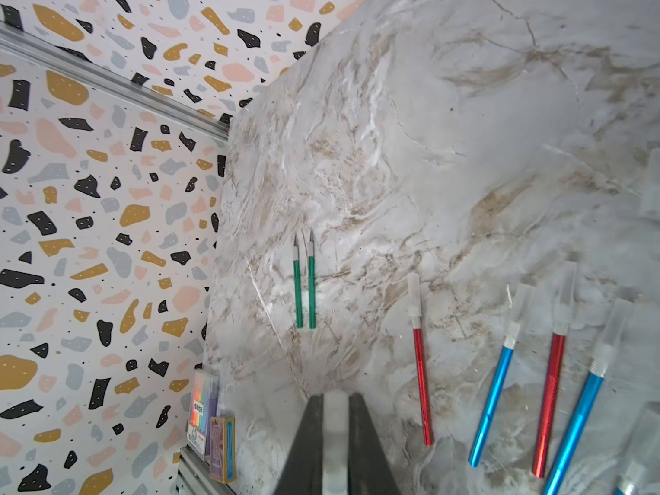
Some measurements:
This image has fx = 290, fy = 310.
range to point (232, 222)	0.641 m
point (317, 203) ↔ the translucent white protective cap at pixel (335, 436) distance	0.372 m
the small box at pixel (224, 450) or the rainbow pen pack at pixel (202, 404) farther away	the rainbow pen pack
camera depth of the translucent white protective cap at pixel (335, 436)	0.080 m
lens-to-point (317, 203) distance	0.435 m
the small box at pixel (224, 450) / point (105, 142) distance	0.617 m
